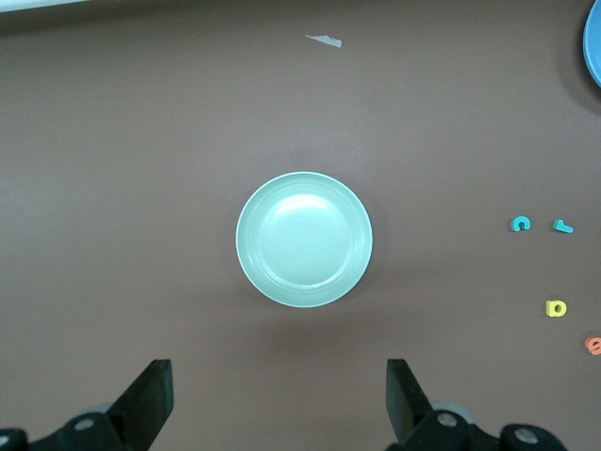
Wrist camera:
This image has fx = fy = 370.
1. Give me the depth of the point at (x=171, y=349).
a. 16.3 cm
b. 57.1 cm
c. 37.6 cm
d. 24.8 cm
b
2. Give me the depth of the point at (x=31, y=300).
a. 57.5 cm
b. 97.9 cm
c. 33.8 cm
a
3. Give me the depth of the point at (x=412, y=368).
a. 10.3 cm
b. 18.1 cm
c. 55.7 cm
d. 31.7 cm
c
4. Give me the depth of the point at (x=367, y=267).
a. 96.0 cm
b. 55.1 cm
b
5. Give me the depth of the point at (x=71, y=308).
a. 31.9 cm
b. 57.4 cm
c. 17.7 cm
b
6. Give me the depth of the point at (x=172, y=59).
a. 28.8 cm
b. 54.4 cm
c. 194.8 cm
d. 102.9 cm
b
